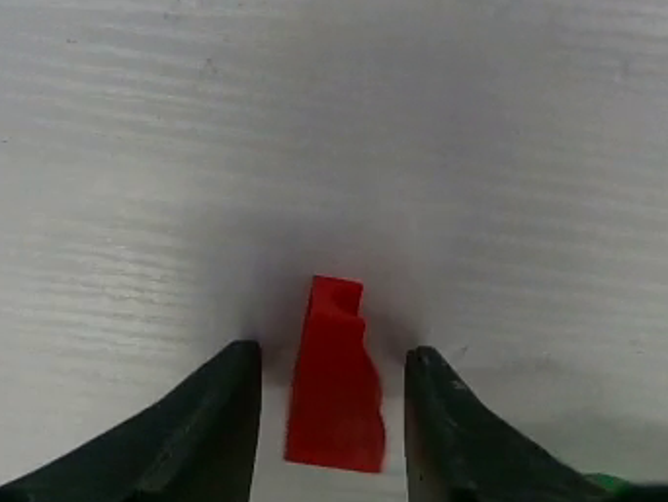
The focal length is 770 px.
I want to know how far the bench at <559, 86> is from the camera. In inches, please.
5.2 inches
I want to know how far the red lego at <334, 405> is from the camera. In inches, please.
5.5 inches
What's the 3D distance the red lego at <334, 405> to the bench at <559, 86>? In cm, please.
6.9 centimeters
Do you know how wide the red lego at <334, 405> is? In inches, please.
0.6 inches
